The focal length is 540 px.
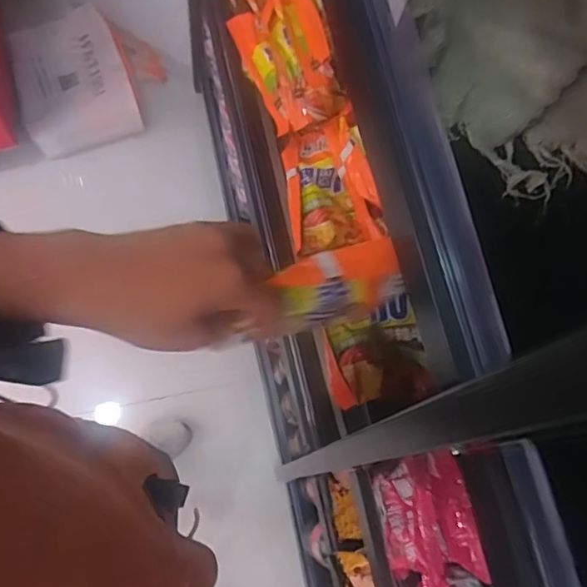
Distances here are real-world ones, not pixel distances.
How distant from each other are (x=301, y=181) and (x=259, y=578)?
109.2 centimetres

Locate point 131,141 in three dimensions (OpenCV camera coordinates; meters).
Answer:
(-0.513, -0.455, 1.693)

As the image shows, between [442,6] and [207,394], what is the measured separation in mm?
1171

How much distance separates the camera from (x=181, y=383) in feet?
4.59

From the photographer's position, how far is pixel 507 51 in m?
0.38

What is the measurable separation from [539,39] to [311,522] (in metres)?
0.99

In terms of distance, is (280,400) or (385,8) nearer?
(385,8)

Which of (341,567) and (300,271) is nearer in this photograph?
(300,271)

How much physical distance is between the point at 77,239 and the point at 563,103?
0.31 m

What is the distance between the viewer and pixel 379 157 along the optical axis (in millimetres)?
405

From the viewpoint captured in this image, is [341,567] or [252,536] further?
[252,536]

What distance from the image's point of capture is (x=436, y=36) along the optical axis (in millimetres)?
369

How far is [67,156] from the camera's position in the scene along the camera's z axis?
166.3cm

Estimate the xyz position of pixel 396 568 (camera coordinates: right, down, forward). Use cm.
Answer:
(9.8, 27.0, 51.8)

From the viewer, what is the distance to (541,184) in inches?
14.35

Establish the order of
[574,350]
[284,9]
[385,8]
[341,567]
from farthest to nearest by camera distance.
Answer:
[341,567]
[284,9]
[574,350]
[385,8]

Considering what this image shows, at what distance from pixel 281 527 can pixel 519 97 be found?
122.4 cm

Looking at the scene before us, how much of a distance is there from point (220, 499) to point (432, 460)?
41.09 inches

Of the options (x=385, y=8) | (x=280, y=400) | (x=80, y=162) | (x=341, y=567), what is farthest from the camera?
(x=80, y=162)

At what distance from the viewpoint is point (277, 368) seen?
124.3 cm

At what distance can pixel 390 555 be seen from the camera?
513 millimetres

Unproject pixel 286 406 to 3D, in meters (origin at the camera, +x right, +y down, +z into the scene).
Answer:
(-0.025, 0.266, 1.236)

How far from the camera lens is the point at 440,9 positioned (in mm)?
368
